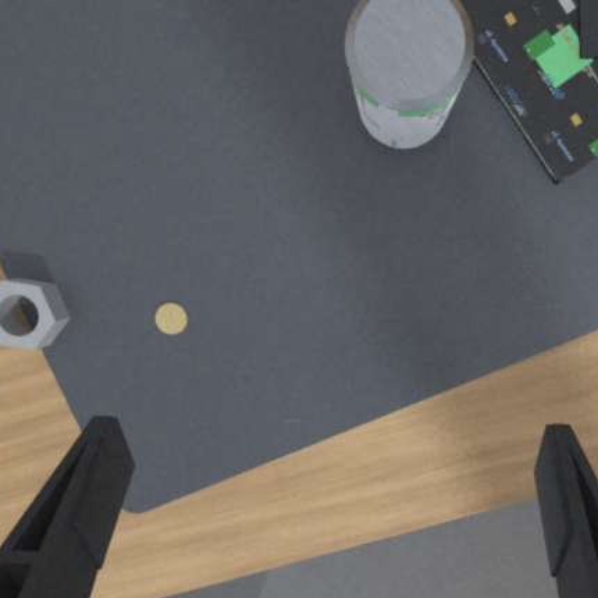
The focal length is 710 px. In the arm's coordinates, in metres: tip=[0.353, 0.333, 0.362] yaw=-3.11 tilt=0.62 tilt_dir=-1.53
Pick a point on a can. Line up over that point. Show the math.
Can: at (408, 66)
Going straight down, the gripper lands at: (372, 302)
Offset right in the image ≈ 0.016 m
Offset up in the image ≈ 0.110 m
Image right, in the arm's axes = (cos(yaw), sin(yaw)) = (cos(-3.11), sin(-3.11)) = (-1.000, -0.032)
Image up, in the arm's axes = (-sin(yaw), cos(yaw)) = (0.032, -1.000)
Move = offset right · image right + offset up · image up = 0.016 · (-1.000, -0.032) + 0.110 · (0.032, -1.000) = (-0.012, -0.111) m
New position = tip + move = (0.353, 0.333) + (-0.012, -0.111) = (0.341, 0.222) m
Length of the move = √((-0.012)² + (-0.111)²) = 0.112 m
Lined up to begin with (within 0.02 m)? 0.112 ≥ 0.02, so no
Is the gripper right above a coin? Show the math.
Coin: at (171, 319)
Going straight down, the gripper lands at: (372, 302)
Offset right in the image ≈ -0.123 m
Offset up in the image ≈ -0.012 m
Image right, in the arm's axes = (cos(yaw), sin(yaw)) = (cos(-3.11), sin(-3.11)) = (-1.000, -0.032)
Image up, in the arm's axes = (-sin(yaw), cos(yaw)) = (0.032, -1.000)
Move = offset right · image right + offset up · image up = -0.123 · (-1.000, -0.032) + (-0.012) · (0.032, -1.000) = (0.123, 0.016) m
New position = tip + move = (0.353, 0.333) + (0.123, 0.016) = (0.476, 0.349) m
Length of the move = √(0.123² + 0.016²) = 0.124 m
Lined up (within 0.02 m)? 0.124 ≥ 0.02, so no
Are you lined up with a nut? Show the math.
Nut: at (9, 323)
Going straight down, the gripper lands at: (372, 302)
Offset right in the image ≈ -0.219 m
Offset up in the image ≈ -0.015 m
Image right, in the arm's axes = (cos(yaw), sin(yaw)) = (cos(-3.11), sin(-3.11)) = (-1.000, -0.032)
Image up, in the arm's axes = (-sin(yaw), cos(yaw)) = (0.032, -1.000)
Move = offset right · image right + offset up · image up = -0.219 · (-1.000, -0.032) + (-0.015) · (0.032, -1.000) = (0.219, 0.022) m
New position = tip + move = (0.353, 0.333) + (0.219, 0.022) = (0.572, 0.355) m
Length of the move = √(0.219² + 0.022²) = 0.220 m
Lined up (within 0.02 m)? 0.220 ≥ 0.02, so no
